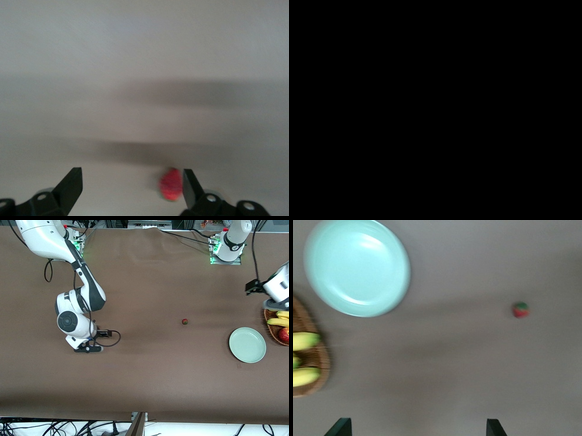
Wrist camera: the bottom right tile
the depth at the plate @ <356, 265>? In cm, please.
Approximately 47.8 cm.

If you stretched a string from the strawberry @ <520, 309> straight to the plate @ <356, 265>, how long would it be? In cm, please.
Approximately 36.5 cm.

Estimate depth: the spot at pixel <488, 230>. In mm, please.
Approximately 467 mm.

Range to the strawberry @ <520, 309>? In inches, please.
Approximately 20.0 in.

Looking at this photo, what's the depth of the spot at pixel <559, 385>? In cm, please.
Approximately 57.4 cm.

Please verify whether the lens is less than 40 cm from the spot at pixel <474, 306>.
No.

